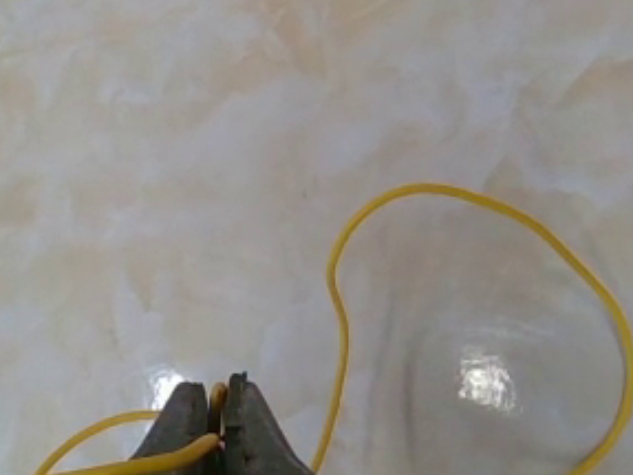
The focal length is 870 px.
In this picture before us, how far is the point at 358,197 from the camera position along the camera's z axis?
0.726 ft

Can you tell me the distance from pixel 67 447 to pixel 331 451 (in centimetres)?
8.1

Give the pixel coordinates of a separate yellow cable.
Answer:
(583, 270)

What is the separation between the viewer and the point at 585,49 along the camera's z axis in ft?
0.680

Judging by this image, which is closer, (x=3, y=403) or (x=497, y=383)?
(x=497, y=383)

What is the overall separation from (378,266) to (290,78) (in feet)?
0.188

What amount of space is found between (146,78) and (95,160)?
0.093 ft

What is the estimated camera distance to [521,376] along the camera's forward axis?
200 mm

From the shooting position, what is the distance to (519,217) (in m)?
0.206

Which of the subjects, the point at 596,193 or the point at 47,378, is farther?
the point at 47,378

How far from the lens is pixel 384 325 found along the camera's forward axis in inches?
8.39

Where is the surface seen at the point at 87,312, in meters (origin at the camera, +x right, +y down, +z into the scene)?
(-0.067, 0.022, 0.245)

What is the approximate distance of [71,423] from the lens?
241 millimetres

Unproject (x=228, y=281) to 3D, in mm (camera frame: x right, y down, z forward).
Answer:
(-24, 12, 231)

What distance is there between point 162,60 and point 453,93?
0.086 m

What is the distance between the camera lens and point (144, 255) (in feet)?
0.793

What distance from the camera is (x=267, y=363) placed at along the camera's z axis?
0.222 meters

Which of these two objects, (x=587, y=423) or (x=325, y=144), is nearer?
(x=587, y=423)
